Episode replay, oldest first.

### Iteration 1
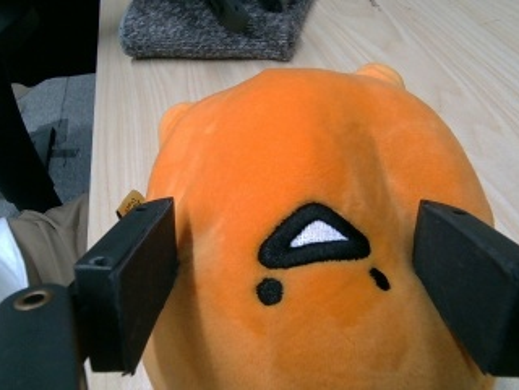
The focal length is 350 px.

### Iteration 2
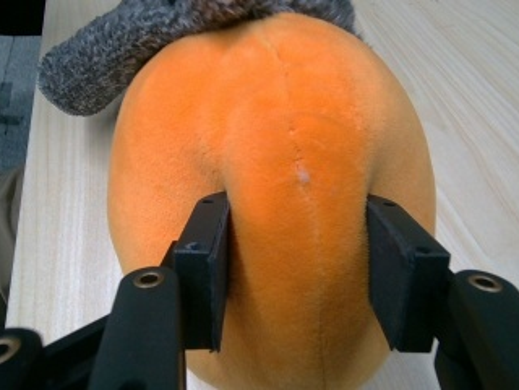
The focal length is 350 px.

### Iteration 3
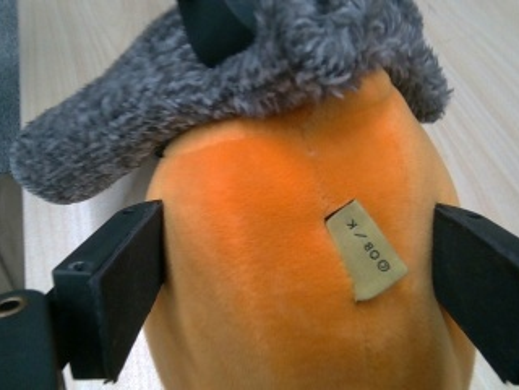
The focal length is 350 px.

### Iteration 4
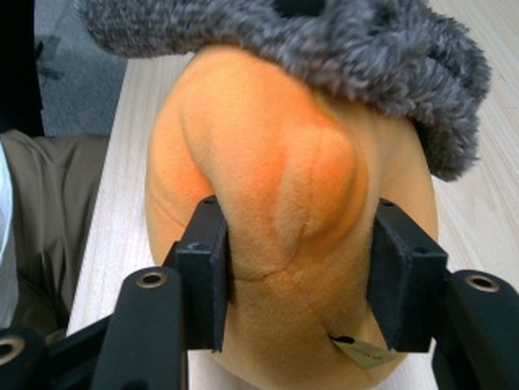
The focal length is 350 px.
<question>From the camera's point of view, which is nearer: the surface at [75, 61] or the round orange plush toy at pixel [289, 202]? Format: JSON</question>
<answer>{"answer": "round orange plush toy at pixel [289, 202]"}</answer>
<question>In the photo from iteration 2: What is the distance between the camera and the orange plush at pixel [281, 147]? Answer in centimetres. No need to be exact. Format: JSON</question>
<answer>{"answer_cm": 8}</answer>
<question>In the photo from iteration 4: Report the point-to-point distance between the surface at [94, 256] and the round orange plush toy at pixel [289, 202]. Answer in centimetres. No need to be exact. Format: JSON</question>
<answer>{"answer_cm": 15}</answer>
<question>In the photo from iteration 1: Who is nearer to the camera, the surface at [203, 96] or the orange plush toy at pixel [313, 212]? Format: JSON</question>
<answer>{"answer": "orange plush toy at pixel [313, 212]"}</answer>
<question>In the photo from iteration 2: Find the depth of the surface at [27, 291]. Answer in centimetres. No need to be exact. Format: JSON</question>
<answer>{"answer_cm": 17}</answer>
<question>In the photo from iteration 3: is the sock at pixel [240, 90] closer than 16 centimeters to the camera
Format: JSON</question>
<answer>{"answer": true}</answer>
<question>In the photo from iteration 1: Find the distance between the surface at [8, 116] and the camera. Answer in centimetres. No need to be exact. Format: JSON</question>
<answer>{"answer_cm": 40}</answer>
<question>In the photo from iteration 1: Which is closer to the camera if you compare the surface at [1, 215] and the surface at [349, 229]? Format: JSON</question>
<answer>{"answer": "surface at [349, 229]"}</answer>
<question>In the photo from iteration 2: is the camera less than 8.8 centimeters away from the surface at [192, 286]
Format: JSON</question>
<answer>{"answer": true}</answer>
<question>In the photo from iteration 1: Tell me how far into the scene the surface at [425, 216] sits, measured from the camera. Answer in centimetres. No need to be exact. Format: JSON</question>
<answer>{"answer_cm": 8}</answer>
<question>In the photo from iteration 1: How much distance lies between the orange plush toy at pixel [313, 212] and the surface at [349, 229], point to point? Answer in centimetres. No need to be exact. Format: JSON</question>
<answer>{"answer_cm": 1}</answer>
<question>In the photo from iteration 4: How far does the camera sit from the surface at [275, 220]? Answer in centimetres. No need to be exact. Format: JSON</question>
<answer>{"answer_cm": 8}</answer>
